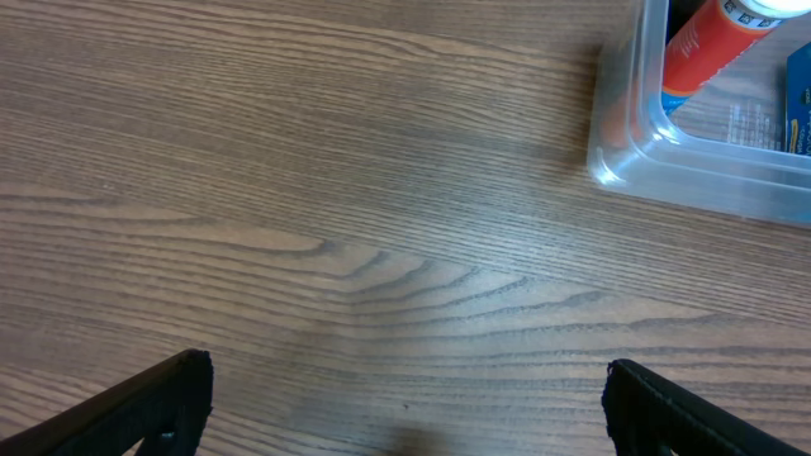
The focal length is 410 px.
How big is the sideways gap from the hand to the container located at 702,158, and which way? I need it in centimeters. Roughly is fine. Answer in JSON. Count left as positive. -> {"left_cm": -14}
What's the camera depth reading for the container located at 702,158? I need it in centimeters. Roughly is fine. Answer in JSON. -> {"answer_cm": 19}
